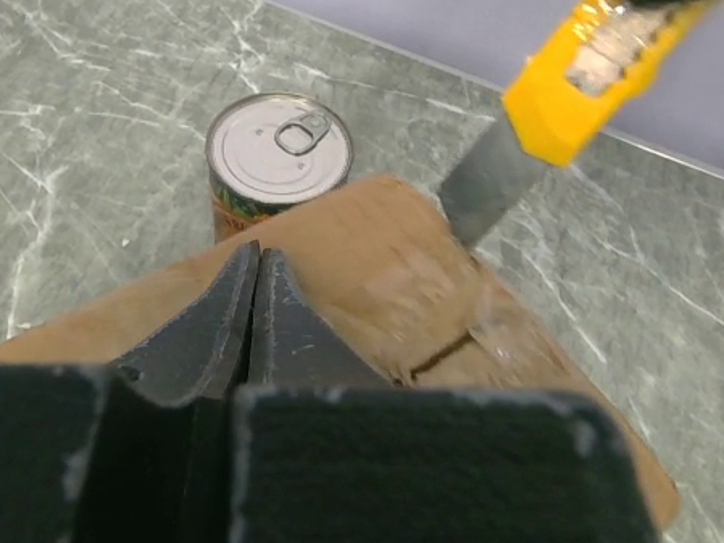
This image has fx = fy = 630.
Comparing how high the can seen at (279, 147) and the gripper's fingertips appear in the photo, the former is higher.
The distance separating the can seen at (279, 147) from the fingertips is 18 cm.
